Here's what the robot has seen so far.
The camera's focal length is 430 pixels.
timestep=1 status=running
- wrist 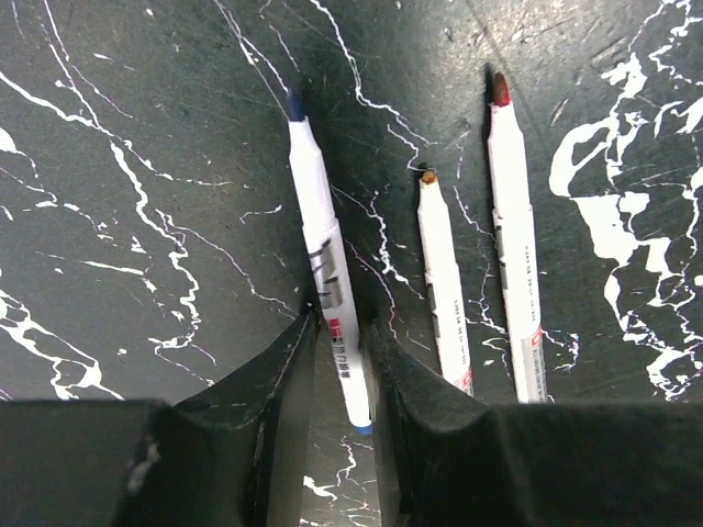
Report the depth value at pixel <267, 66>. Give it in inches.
around 3.8 inches
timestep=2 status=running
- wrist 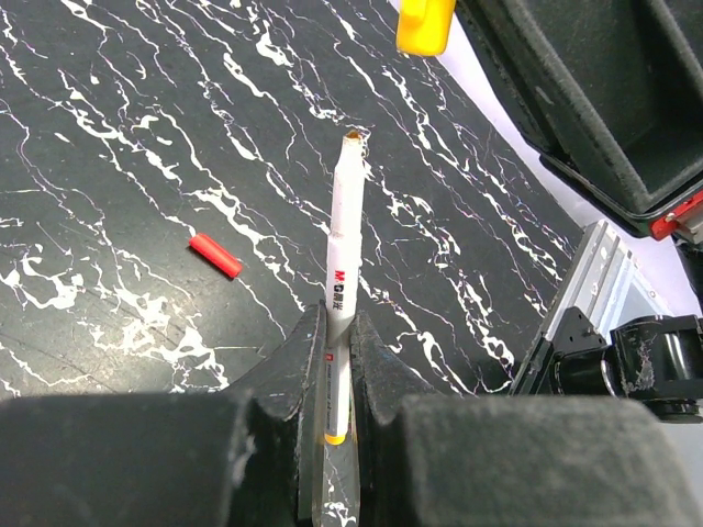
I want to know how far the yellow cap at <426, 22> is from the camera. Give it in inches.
around 3.3 inches
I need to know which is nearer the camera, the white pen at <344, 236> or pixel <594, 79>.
pixel <594, 79>
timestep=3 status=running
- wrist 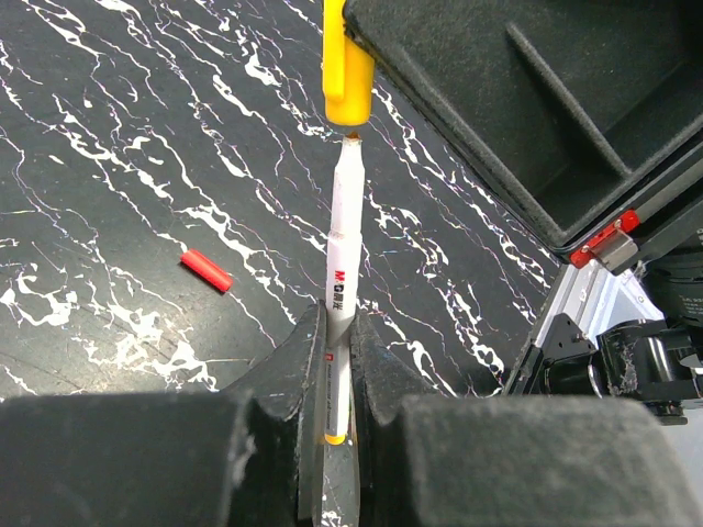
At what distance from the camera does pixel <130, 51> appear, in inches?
around 14.9 inches
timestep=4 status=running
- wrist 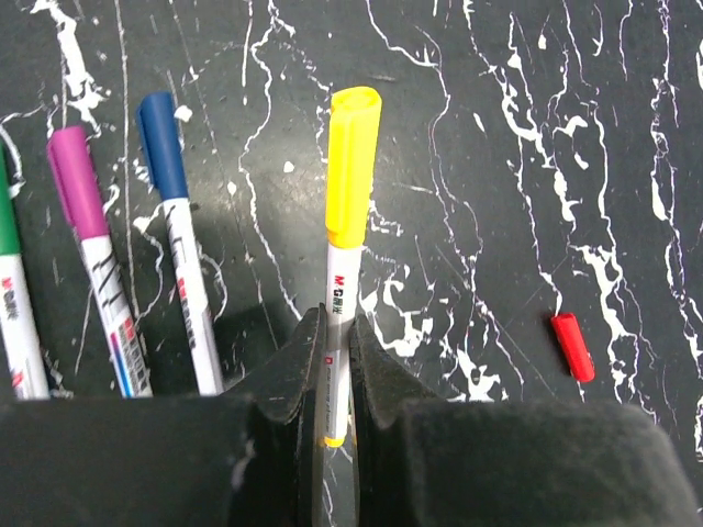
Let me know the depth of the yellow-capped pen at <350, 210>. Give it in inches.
around 4.4 inches
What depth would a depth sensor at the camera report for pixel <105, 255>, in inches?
around 6.5 inches
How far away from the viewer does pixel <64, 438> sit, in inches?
around 1.3 inches
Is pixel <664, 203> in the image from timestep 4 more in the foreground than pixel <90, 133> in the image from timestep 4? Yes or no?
no
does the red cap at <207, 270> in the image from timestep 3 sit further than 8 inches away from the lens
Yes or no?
yes
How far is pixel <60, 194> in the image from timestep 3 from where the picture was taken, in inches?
around 12.0 inches
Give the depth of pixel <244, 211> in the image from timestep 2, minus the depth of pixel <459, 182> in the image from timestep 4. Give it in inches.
5.2 inches
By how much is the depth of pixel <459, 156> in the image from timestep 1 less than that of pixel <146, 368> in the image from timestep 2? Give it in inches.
6.5 inches
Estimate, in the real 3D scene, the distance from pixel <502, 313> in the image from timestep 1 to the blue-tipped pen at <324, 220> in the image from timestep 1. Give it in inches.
around 2.8 inches
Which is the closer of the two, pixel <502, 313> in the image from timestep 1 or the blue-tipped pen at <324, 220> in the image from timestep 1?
the blue-tipped pen at <324, 220> in the image from timestep 1
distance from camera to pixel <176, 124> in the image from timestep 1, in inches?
around 4.2 inches
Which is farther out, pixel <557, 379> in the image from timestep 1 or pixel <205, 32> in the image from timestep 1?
pixel <557, 379> in the image from timestep 1
